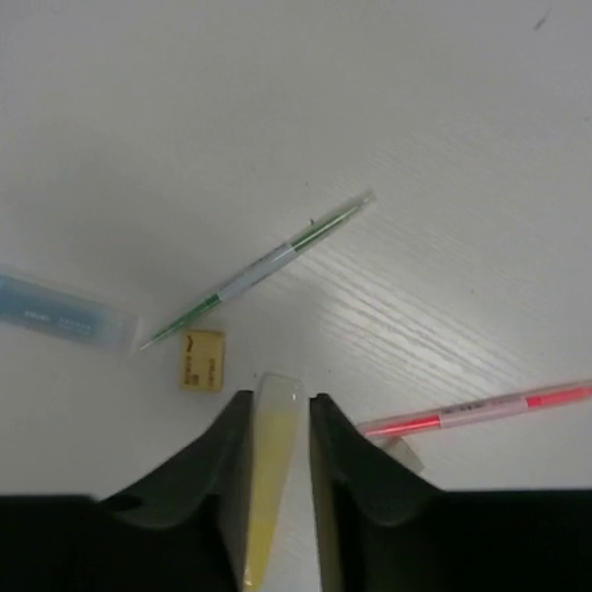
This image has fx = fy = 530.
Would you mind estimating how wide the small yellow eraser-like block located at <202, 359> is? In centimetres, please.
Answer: 2.2 centimetres wide.
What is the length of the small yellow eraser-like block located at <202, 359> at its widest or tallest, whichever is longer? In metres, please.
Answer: 0.034 metres end to end.
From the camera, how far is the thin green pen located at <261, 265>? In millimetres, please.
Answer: Its depth is about 287 millimetres.
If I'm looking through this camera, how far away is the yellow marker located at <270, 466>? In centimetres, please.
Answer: Estimated at 28.9 centimetres.
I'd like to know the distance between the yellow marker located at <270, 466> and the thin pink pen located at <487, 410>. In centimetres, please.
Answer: The distance is about 12.3 centimetres.
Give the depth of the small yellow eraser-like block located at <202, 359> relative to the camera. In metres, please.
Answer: It's roughly 0.281 metres from the lens.
